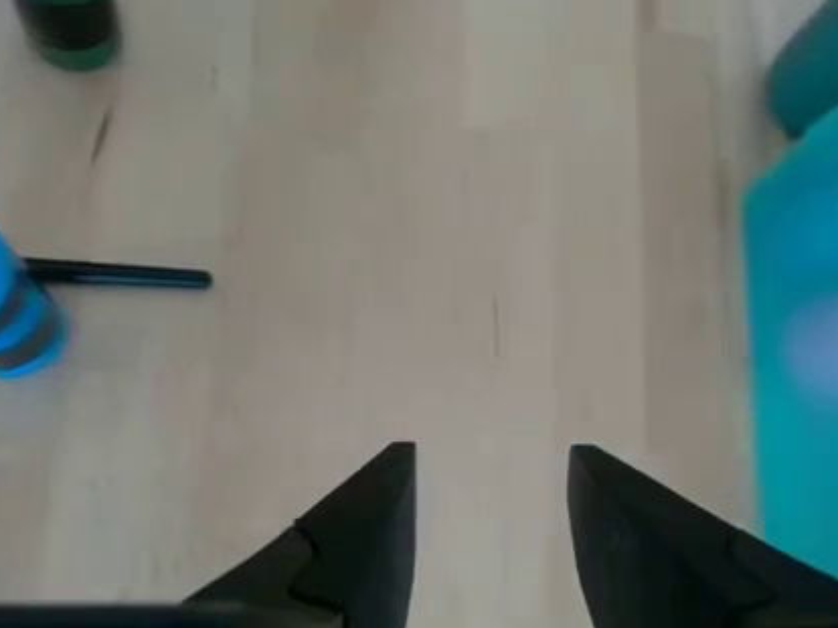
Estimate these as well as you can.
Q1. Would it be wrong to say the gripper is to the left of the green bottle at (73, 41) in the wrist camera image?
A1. Yes

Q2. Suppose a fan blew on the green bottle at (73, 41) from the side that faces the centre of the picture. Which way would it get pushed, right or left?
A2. Left

